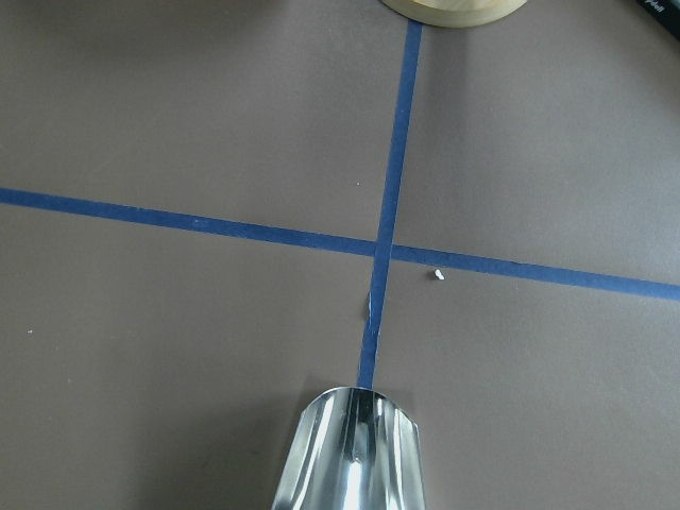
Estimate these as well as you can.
Between pixel (320, 446) and pixel (94, 26), what's the distance in centimetres? Just the number.
30.8
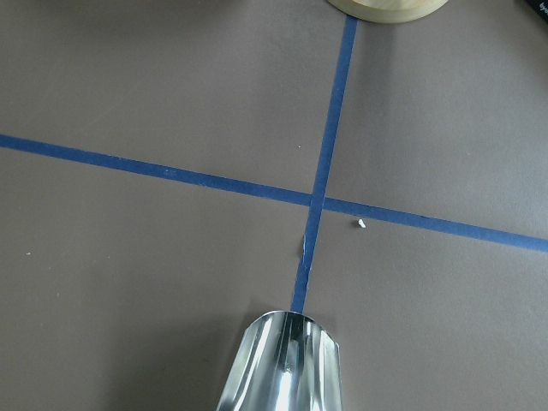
Between pixel (503, 384) and pixel (532, 73), what's the distance in centimetres? Just the number.
25.5
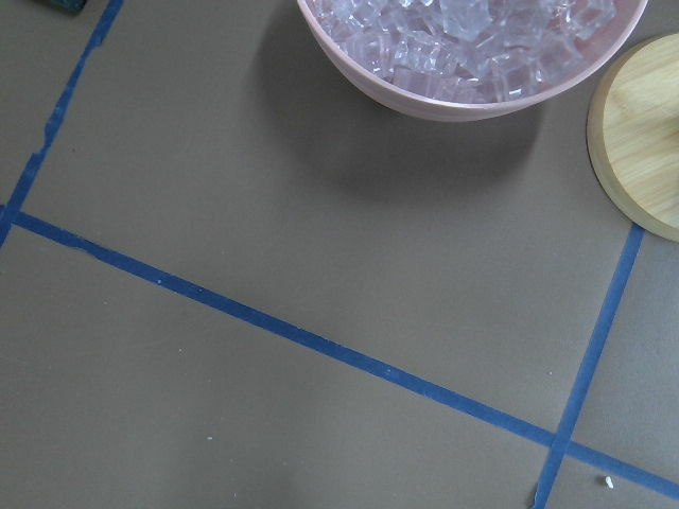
Between pixel (608, 285) and pixel (616, 190), what's the distance in centimetres? Just the number.
6.5
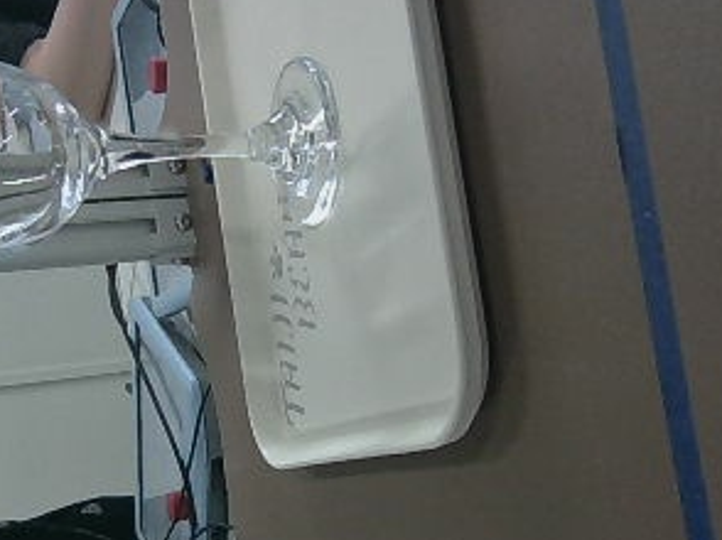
Between pixel (443, 106) and pixel (465, 15), what's the distance in centimetres? Just the number.
2.8
